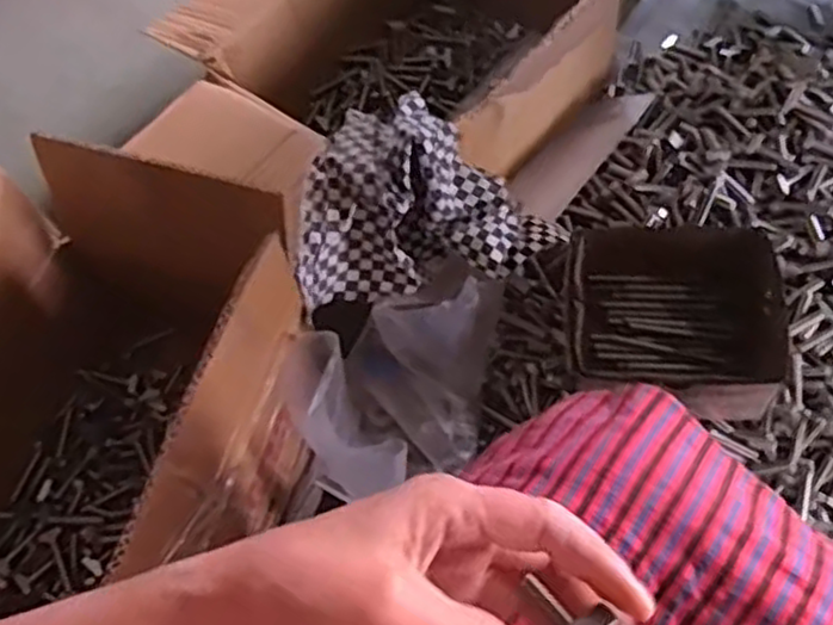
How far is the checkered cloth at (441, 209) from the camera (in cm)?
68.3
